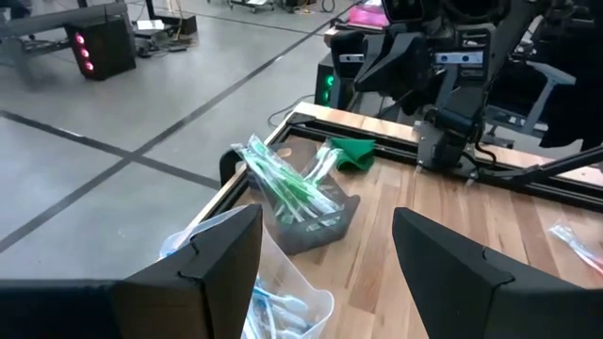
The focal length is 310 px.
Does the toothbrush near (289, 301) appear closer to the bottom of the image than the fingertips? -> Yes.
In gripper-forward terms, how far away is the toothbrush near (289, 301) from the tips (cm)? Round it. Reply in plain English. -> The approach-axis offset between the TCP and the toothbrush near (289, 301) is 20 cm.
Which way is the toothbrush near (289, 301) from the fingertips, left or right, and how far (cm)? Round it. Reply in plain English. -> With respect to the gripper tips, the lateral displacement of the toothbrush near (289, 301) is 3 cm left.
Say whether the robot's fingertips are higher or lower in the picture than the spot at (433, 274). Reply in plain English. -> In the picture, the robot's fingertips appear higher than the spot at (433, 274).
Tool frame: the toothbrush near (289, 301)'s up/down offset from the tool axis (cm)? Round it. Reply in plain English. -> To line the gripper up with the toothbrush near (289, 301) in its own frame, it must move 23 cm down.
